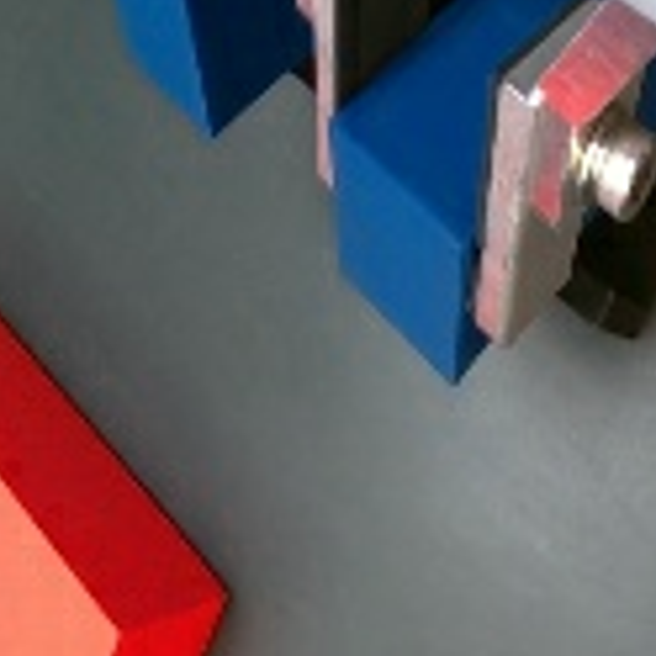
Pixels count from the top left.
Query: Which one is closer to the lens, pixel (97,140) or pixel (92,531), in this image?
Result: Pixel (92,531)
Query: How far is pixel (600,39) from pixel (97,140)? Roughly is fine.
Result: 23 cm
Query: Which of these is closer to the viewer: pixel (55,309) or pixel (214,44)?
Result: Pixel (214,44)
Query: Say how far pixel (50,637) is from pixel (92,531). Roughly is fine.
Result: 3 cm
